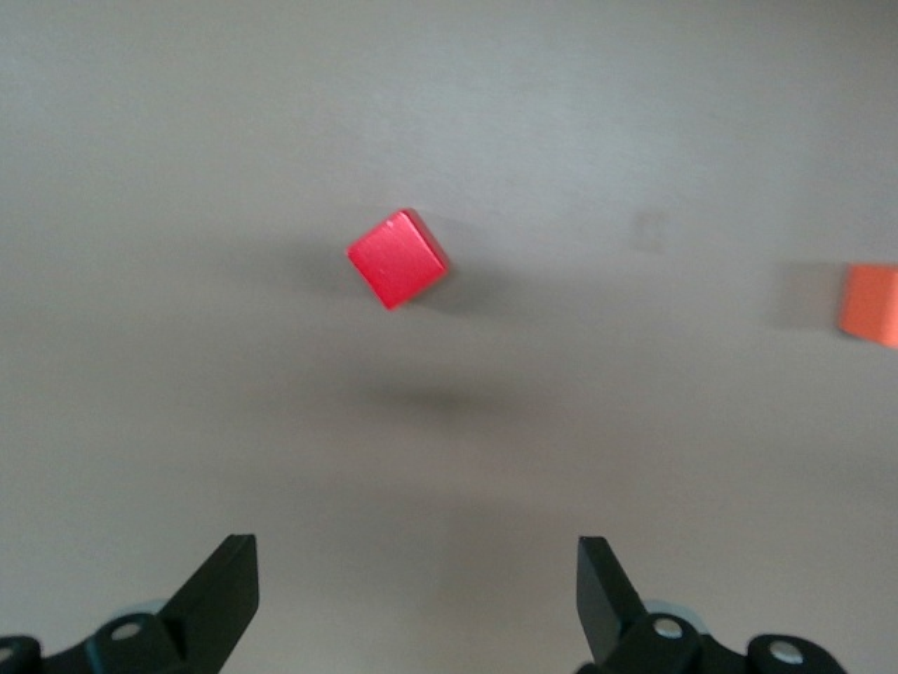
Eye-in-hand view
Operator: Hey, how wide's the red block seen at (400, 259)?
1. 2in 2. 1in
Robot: 1
